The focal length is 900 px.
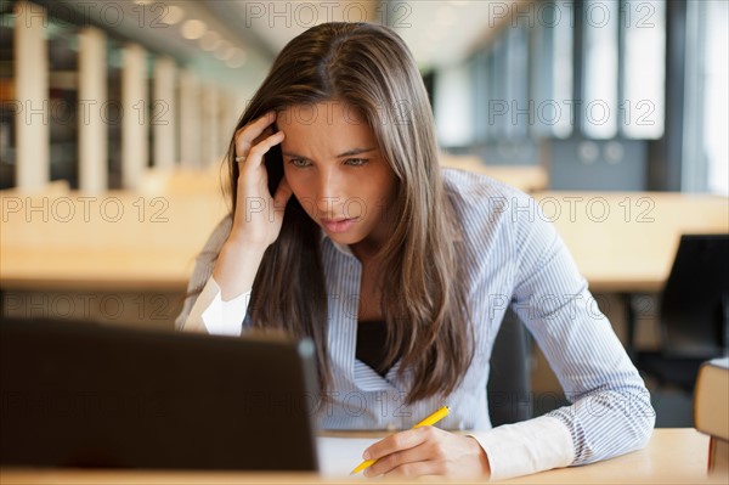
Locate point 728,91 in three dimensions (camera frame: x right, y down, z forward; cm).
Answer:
(200, -83, 492)

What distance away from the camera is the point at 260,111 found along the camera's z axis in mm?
1440

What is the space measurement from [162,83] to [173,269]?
11.7m

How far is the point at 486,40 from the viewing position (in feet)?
52.9

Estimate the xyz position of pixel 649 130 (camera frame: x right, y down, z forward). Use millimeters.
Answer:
(2012, -789, 6320)

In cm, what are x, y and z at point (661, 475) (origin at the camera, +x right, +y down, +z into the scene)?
(31, 24, 92)

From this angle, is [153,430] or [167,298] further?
[167,298]

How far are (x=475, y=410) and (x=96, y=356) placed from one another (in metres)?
0.99

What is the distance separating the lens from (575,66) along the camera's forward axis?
8805mm

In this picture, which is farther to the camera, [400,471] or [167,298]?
[167,298]

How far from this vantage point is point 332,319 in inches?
59.4

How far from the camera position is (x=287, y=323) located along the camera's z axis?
153 centimetres

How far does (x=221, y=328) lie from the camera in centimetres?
146

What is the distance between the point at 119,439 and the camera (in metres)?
0.68

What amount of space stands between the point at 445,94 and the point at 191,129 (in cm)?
794

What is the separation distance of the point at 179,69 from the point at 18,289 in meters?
13.8

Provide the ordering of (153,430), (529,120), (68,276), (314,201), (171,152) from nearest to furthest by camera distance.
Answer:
(153,430), (314,201), (68,276), (529,120), (171,152)

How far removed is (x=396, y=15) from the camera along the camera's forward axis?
39.6 ft

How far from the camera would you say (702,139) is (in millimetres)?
5656

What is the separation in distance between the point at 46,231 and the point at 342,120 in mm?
2430

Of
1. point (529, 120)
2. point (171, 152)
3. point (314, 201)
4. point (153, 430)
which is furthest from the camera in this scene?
point (171, 152)

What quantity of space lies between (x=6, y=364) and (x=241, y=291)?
0.81m
